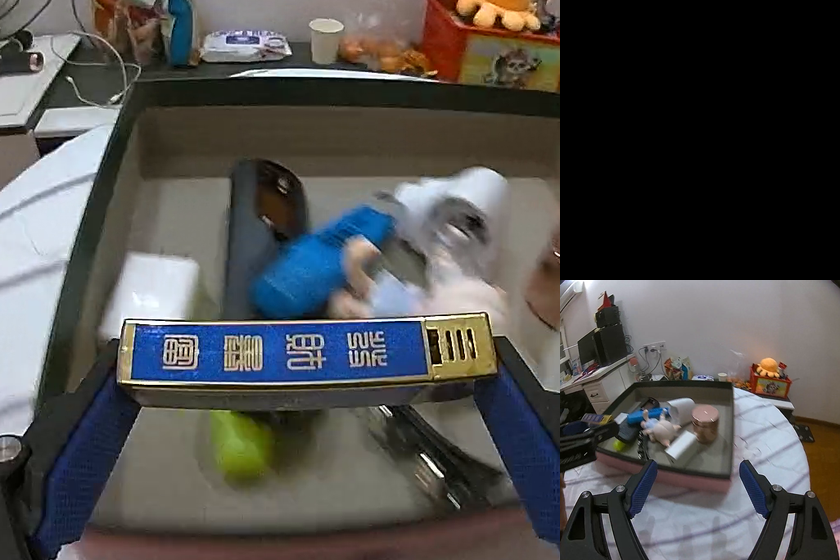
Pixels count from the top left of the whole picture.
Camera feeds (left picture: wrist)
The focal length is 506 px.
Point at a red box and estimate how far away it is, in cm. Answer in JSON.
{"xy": [501, 52], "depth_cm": 98.2}
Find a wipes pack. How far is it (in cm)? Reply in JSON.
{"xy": [245, 46], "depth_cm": 108.1}
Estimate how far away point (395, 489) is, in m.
0.172
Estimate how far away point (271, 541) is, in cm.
11.5
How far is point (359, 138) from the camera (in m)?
0.306
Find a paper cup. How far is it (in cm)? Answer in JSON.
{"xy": [325, 40], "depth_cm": 106.4}
